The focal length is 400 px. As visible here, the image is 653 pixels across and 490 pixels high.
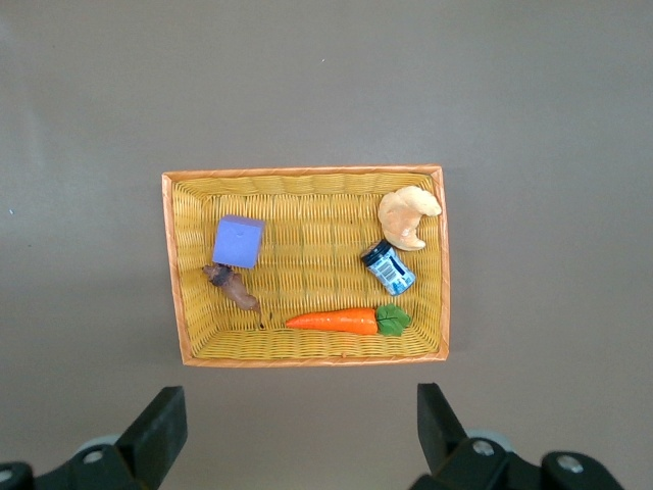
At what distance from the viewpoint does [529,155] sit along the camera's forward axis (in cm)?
60.7

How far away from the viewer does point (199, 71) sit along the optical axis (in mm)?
598

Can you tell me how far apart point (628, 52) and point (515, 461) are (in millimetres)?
721

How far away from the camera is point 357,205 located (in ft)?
2.008

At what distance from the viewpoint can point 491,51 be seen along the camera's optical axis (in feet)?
1.943

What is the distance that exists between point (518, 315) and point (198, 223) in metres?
0.527

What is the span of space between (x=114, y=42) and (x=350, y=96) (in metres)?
0.368

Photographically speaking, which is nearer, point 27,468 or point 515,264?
point 27,468

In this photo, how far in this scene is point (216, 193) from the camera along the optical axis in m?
0.597

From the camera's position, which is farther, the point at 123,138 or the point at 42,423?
the point at 42,423

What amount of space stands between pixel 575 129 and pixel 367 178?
1.107ft

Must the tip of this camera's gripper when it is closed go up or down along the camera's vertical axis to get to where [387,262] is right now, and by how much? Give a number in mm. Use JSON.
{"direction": "up", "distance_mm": 36}

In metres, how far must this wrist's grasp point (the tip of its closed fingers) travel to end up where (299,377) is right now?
0.505

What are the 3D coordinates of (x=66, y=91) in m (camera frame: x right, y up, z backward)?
(-0.403, 0.239, -0.602)

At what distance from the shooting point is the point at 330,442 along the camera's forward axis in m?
0.654

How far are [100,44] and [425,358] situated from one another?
2.240ft

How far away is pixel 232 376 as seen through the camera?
64.4 cm

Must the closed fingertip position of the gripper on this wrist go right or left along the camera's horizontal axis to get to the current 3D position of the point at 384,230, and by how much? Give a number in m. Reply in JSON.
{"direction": "right", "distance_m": 0.094}

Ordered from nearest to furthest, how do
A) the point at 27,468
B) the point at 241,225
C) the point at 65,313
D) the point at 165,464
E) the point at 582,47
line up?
the point at 27,468 → the point at 165,464 → the point at 241,225 → the point at 582,47 → the point at 65,313

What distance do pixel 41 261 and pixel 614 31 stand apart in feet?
3.139

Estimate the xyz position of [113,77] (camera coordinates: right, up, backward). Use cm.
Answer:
(-32.9, 26.0, -59.9)

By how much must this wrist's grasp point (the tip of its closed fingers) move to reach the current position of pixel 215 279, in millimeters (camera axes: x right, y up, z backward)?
(-149, 14, -394)

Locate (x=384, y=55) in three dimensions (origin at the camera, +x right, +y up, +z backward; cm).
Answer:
(8.4, 28.9, -59.4)

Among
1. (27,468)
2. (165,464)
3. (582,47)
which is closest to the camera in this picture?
(27,468)

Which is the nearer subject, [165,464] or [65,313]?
[165,464]

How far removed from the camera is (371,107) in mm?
601

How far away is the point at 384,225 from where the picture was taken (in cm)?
58.9
